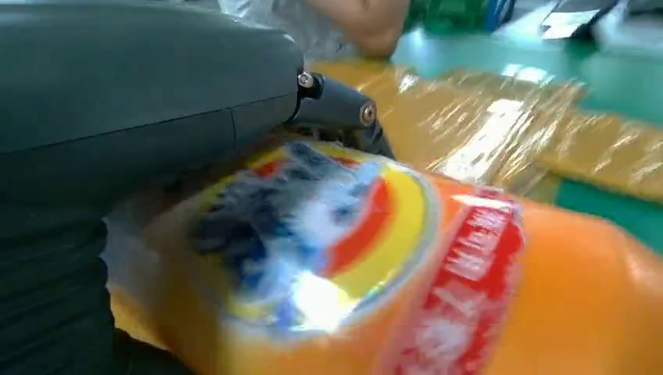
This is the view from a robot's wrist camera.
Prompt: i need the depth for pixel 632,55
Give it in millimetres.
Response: 424 millimeters

